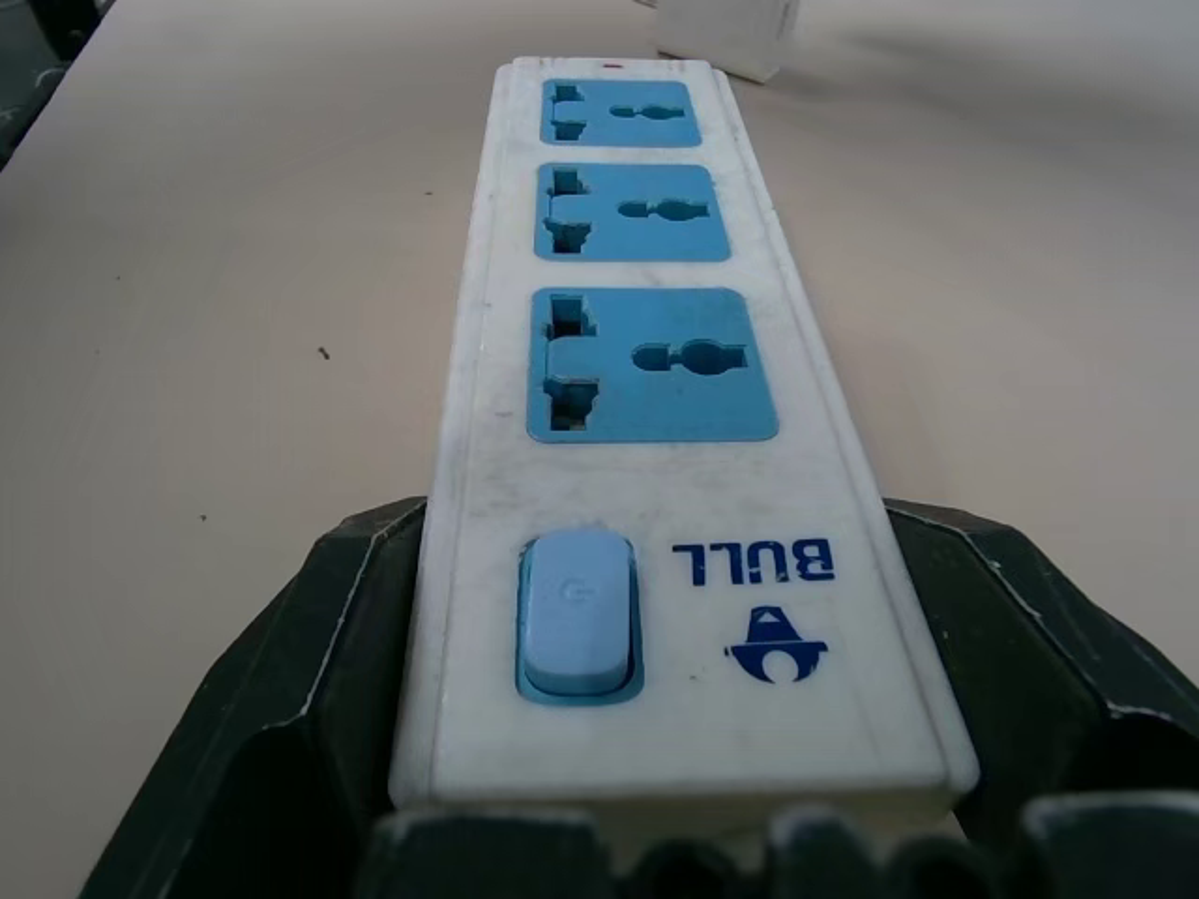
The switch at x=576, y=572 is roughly 0.4 in across.
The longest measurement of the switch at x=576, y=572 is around 0.6 in.
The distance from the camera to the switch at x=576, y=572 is 2.9 in.
